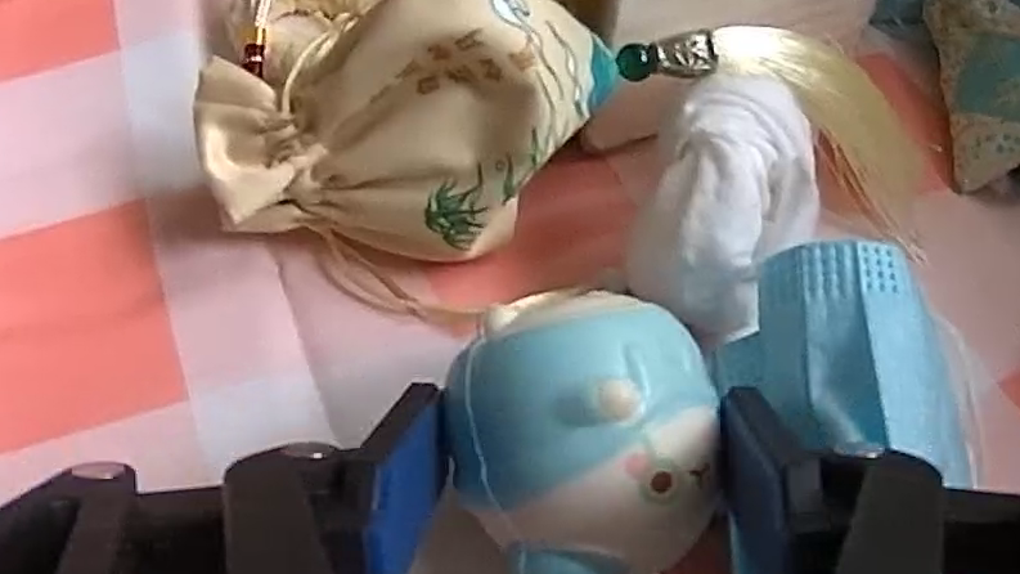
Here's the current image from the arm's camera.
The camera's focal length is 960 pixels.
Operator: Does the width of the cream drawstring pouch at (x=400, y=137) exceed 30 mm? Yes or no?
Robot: yes
